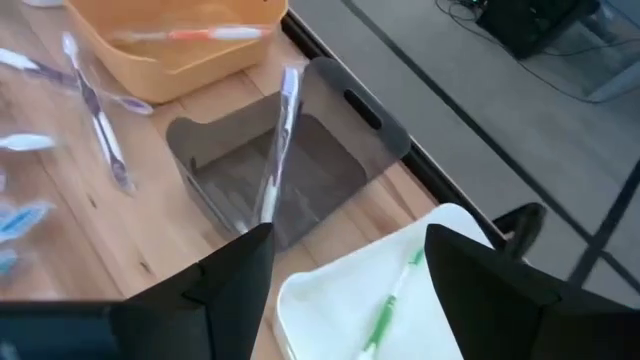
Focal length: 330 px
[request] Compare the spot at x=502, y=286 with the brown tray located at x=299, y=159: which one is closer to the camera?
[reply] The spot at x=502, y=286
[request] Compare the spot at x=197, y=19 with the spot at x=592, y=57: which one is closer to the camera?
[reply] The spot at x=197, y=19
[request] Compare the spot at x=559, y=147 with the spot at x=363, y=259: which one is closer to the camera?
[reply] The spot at x=363, y=259
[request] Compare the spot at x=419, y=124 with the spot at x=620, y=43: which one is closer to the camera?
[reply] The spot at x=419, y=124
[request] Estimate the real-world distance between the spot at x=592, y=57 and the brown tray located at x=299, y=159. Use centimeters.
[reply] 308.9 centimeters
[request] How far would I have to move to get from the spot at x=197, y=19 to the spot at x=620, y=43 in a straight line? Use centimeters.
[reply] 307.6 centimeters
